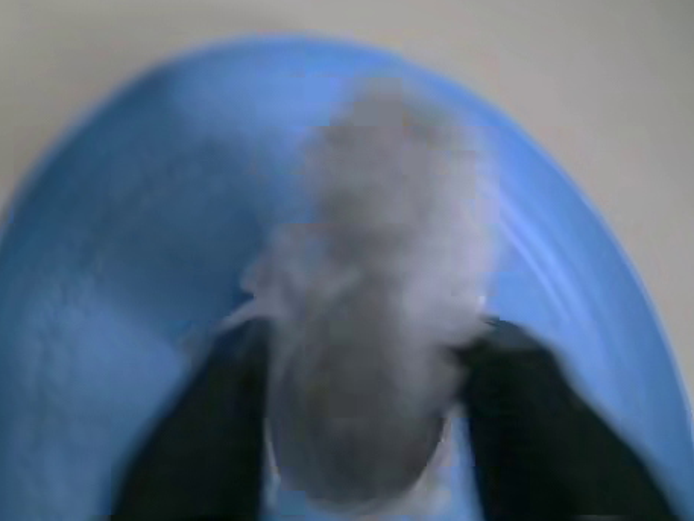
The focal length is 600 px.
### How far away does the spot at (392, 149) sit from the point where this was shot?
95 mm

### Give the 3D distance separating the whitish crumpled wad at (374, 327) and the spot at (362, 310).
3 mm

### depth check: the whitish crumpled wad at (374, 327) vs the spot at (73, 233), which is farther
the spot at (73, 233)

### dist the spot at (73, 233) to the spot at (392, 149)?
81 mm

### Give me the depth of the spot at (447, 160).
95 mm

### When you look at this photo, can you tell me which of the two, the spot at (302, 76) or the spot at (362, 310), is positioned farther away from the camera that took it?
the spot at (302, 76)

